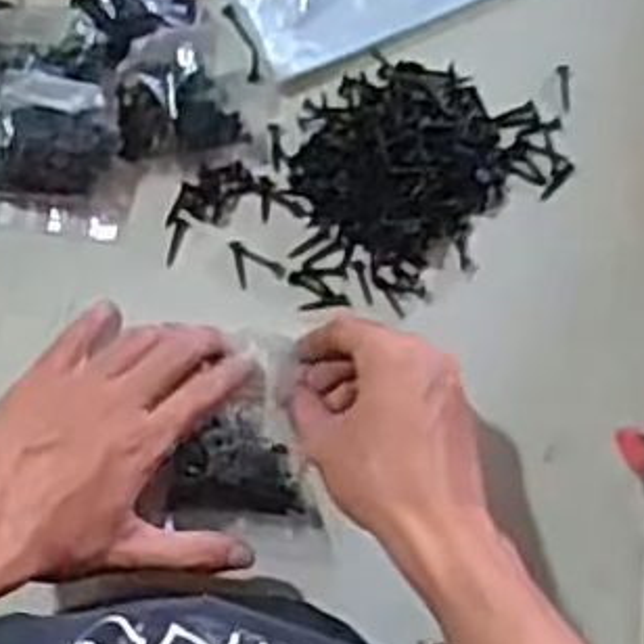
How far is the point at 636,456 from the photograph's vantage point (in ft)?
2.132

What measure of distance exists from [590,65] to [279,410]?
0.795ft

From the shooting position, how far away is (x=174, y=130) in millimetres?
618

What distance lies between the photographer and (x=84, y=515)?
52.0cm

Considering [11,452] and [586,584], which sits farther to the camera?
[586,584]

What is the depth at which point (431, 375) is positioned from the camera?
21.59 inches

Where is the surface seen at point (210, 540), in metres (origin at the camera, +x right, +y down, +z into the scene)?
(-0.049, 0.096, 0.562)

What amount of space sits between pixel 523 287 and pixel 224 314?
0.153 m

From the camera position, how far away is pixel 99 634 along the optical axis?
0.416 m

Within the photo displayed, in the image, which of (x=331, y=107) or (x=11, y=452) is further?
(x=331, y=107)

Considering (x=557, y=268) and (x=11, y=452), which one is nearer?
(x=11, y=452)

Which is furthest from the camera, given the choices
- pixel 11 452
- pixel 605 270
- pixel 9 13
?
pixel 605 270

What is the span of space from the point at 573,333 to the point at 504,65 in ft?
0.463

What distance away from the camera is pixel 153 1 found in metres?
0.625

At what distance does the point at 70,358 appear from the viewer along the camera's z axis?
0.574m

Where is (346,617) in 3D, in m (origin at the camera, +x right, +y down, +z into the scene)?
(0.011, 0.142, 0.616)

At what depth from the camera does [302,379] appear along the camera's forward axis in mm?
611

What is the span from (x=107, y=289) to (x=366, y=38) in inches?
7.11

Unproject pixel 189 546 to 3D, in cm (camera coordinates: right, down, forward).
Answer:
(-5.8, 9.9, 55.9)

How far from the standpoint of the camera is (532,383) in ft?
2.143

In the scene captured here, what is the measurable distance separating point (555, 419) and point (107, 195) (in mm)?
250

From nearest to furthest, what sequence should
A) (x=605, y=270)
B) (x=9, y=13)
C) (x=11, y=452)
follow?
(x=11, y=452) → (x=9, y=13) → (x=605, y=270)

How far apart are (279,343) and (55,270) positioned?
11.4cm
